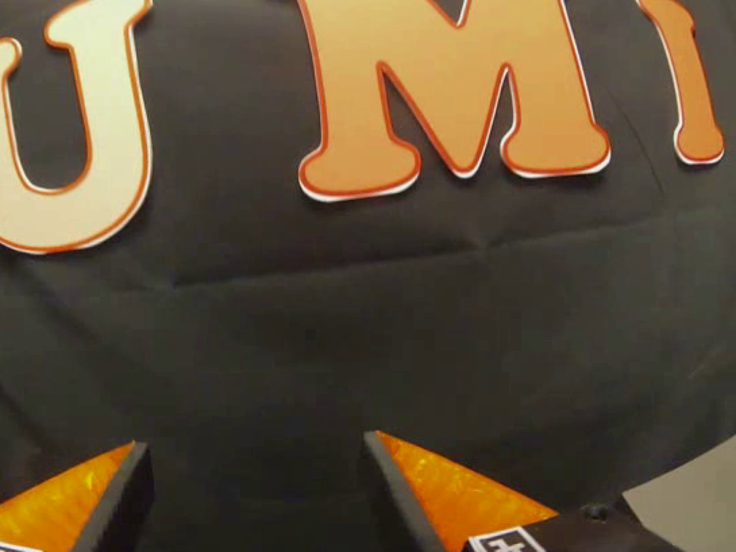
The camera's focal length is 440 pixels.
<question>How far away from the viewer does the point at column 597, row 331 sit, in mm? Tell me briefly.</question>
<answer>Depth: 524mm.</answer>
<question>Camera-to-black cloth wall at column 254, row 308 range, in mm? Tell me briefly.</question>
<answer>449mm or so.</answer>
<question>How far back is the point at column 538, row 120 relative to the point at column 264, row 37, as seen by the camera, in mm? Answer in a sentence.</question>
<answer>The point at column 538, row 120 sits 56mm further back.</answer>
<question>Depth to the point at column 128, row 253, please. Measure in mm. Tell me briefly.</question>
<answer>Estimated at 414mm.</answer>
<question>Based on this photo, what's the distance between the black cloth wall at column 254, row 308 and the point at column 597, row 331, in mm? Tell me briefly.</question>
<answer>Estimated: 433mm.</answer>
